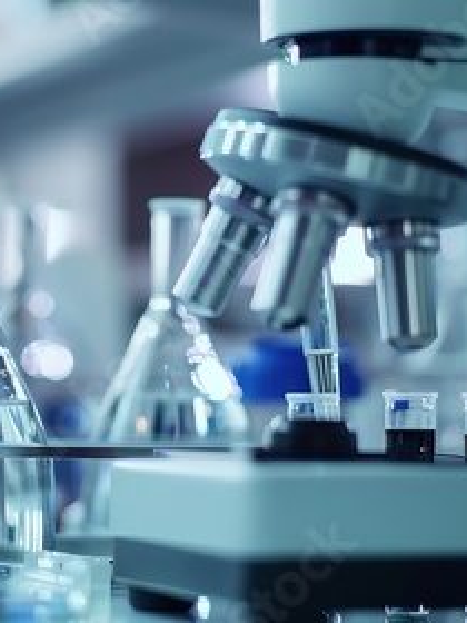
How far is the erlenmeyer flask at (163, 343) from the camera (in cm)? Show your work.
Opposite edges: (192, 197), (100, 531)
Real size ≈ 15.3 cm
Apparent size = √((192 − 100)² + (531 − 197)²) = 346 px
Focal length ≈ 2890 px
Depth = focal length × real size ÷ apparent size = 2890 × 15.3 ÷ 346 = 127.8 cm
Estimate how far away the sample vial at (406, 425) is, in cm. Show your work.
Opposite edges: (410, 391), (410, 459)
Real size ≈ 2.4 cm
Apparent size = 459 − 391 = 68 px
Depth = focal length × real size ÷ apparent size = 2890 × 2.4 ÷ 68 = 102.0 cm
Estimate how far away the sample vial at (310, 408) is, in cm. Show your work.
Opposite edges: (286, 406), (340, 406)
Real size ≈ 1.9 cm
Apparent size = 340 − 286 = 54 px
Depth = focal length × real size ÷ apparent size = 2890 × 1.9 ÷ 54 = 101.7 cm
